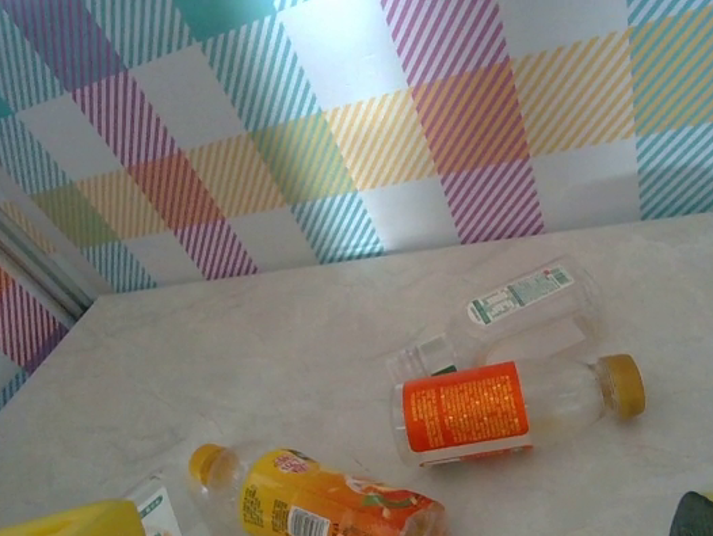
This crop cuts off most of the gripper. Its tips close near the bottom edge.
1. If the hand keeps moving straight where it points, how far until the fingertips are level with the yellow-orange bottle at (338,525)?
15.3 centimetres.
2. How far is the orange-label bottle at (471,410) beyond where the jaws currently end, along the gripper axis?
20.6 centimetres.
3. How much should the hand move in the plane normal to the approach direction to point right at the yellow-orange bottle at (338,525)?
Left by 3.7 centimetres, down by 16.4 centimetres.
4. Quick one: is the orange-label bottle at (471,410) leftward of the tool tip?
No.
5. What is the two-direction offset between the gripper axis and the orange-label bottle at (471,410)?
Right by 4.2 centimetres, down by 12.2 centimetres.
